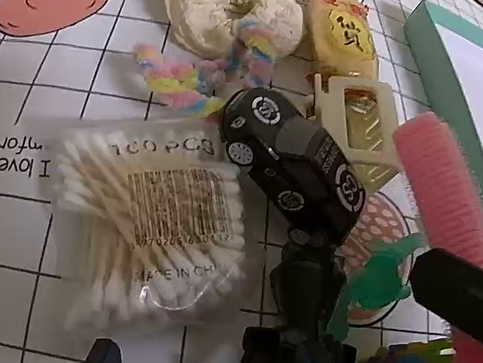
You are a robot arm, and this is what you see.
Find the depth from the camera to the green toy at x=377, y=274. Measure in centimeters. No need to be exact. 15 cm
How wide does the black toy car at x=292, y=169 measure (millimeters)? 33 mm
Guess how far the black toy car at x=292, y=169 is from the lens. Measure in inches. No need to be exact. 5 in
